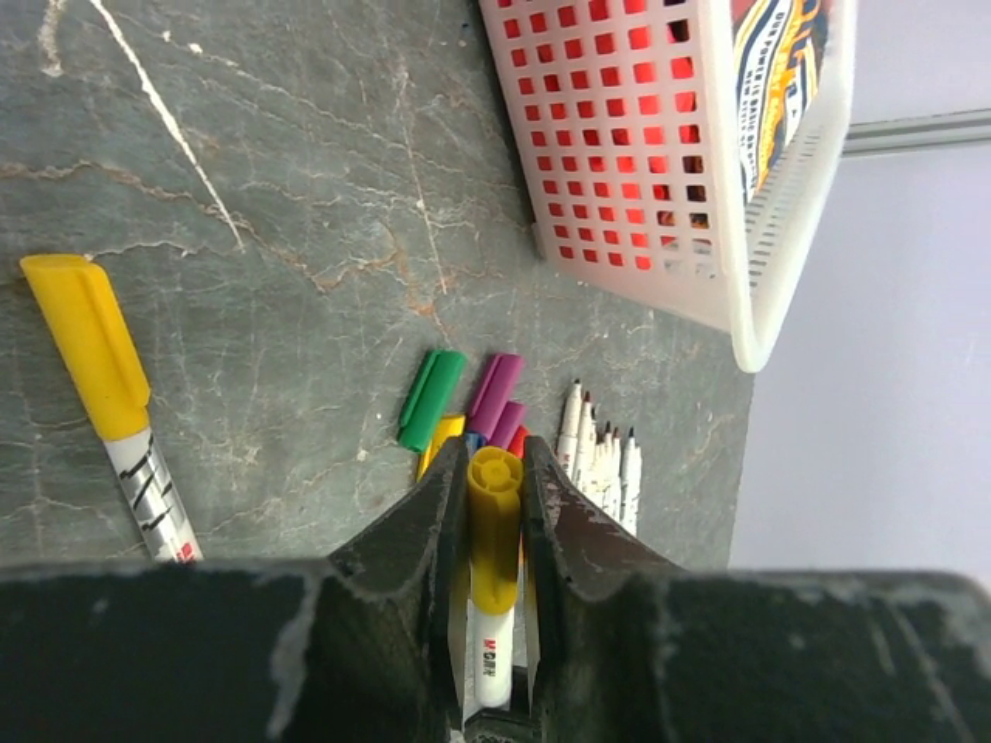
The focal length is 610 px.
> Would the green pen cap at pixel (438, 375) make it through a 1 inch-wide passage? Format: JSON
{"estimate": true}
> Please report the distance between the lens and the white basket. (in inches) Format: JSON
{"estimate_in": 9}
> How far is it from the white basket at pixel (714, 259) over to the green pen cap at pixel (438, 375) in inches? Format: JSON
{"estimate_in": 4}
